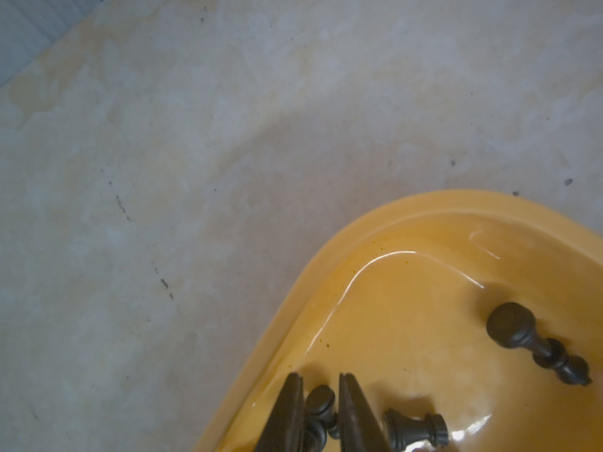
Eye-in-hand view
**Which is more close to camera, the spot at 494,411 or the spot at 48,399?**
spot at 494,411

**Is the spot at 239,59 more remote from the camera than the spot at 431,387? True or false?**
true

**Quick one: depth of the spot at 549,20, in centimeters? Digits only.**
11.6

